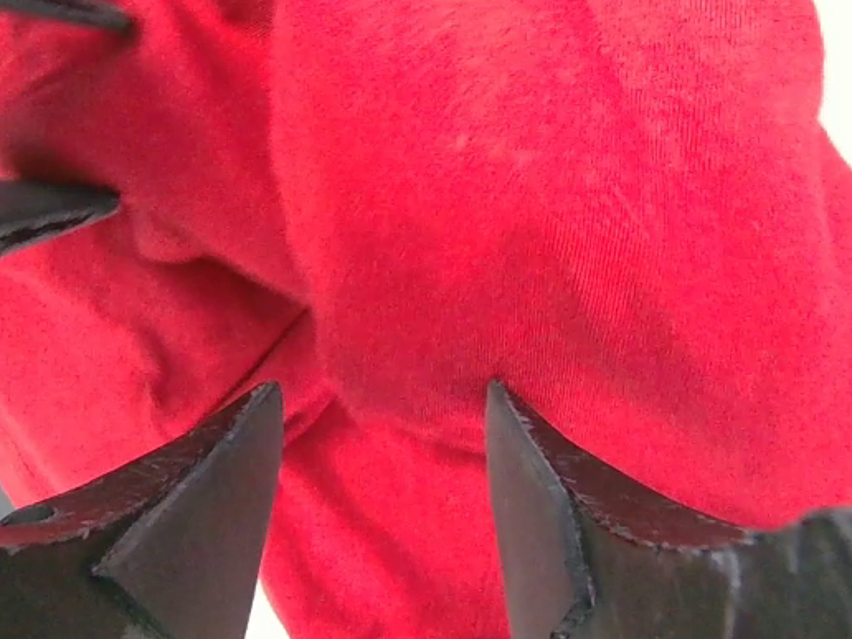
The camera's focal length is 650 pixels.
> How far must the end effector move forward until its tips are level with the red t-shirt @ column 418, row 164?
0.9 cm
